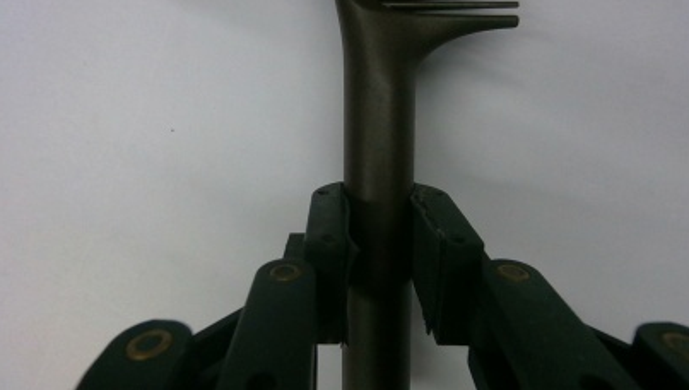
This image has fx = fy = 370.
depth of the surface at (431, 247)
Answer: I'd say 70 mm.
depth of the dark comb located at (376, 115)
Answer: I'd say 80 mm.
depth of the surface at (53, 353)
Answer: I'd say 147 mm.
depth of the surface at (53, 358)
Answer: I'd say 147 mm.
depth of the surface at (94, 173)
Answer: I'd say 135 mm.
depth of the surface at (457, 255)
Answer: I'd say 65 mm.
